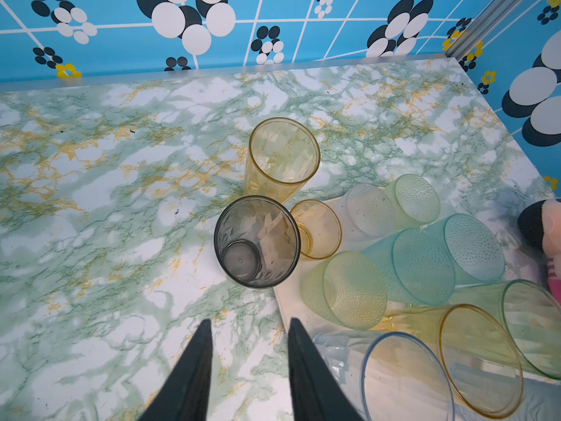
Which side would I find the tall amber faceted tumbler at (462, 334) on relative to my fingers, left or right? right
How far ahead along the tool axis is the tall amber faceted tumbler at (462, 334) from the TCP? 8 cm
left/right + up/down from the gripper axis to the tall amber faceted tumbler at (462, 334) 21 cm right, 13 cm down
